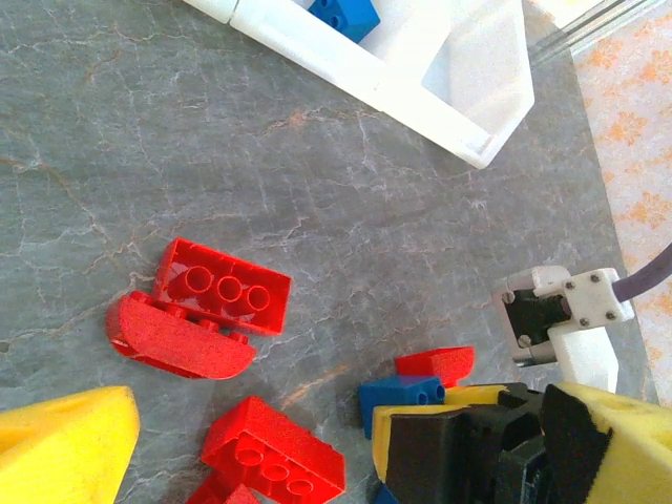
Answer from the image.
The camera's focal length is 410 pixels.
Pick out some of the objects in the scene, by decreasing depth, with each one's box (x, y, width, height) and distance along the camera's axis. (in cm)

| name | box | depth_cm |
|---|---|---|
| white plastic tray | [185, 0, 348, 168] | 41.1 |
| red toy brick | [396, 346, 79, 42] | 26.9 |
| red toy brick | [152, 237, 139, 99] | 20.7 |
| red toy brick | [202, 396, 143, 108] | 18.6 |
| red toy brick | [106, 291, 150, 89] | 16.5 |

